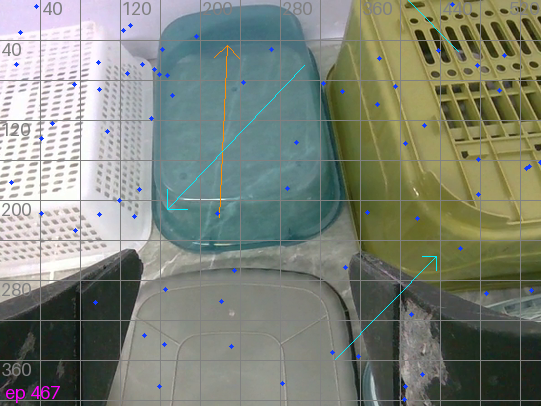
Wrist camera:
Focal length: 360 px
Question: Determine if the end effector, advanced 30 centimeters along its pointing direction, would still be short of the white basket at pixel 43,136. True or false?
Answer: False.

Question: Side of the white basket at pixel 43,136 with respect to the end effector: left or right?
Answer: left

